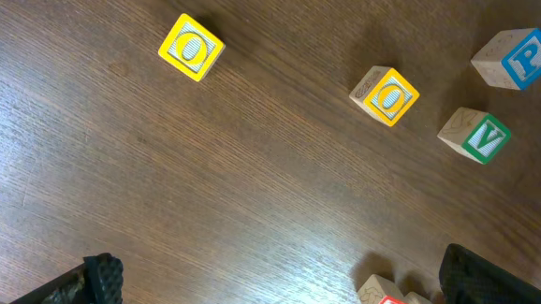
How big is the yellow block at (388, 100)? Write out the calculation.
Actual size ≈ 3.0 cm
Opposite edges: (376, 114), (406, 81)
Apparent size = √((406 − 376)² + (114 − 81)²) = 45 px
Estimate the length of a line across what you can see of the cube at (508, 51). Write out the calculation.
Actual size ≈ 4.3 cm
Opposite edges: (495, 36), (534, 80)
Apparent size = √((534 − 495)² + (80 − 36)²) = 59 px
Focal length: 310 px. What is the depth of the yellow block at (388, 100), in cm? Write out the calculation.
Distance from the camera = focal length × actual size ÷ apparent size = 310 × 3.0 ÷ 45 = 20.7 cm
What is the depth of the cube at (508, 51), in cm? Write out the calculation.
Distance from the camera = focal length × actual size ÷ apparent size = 310 × 4.3 ÷ 59 = 22.6 cm
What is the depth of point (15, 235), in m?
0.255
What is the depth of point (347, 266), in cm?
29.4
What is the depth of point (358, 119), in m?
0.248
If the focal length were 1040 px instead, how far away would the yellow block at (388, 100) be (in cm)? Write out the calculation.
Distance from the camera = focal length × actual size ÷ apparent size = 1040 × 3.0 ÷ 45 = 69.3 cm
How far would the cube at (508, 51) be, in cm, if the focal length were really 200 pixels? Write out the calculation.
Distance from the camera = focal length × actual size ÷ apparent size = 200 × 4.3 ÷ 59 = 14.6 cm
